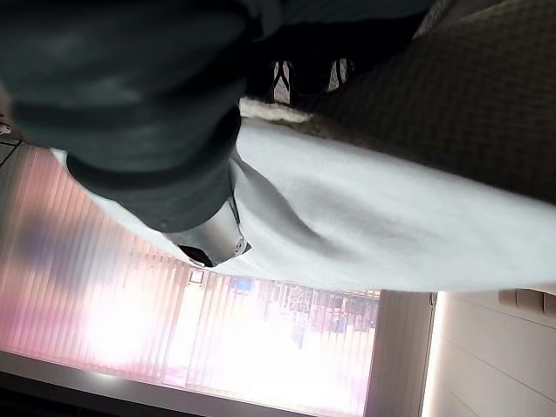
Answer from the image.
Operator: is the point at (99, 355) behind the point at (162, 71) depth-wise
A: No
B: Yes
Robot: B
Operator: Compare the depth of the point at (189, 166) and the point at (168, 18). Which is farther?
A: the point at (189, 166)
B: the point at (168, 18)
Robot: A
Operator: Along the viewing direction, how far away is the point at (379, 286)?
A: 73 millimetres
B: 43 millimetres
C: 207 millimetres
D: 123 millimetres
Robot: D
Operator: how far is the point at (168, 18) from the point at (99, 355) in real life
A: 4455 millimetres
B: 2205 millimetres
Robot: B
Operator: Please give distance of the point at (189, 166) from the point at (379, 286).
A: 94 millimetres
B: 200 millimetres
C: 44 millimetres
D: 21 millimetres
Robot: A
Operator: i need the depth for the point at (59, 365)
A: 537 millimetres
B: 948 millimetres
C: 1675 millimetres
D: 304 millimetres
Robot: C
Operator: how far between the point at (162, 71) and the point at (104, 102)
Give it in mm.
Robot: 17 millimetres
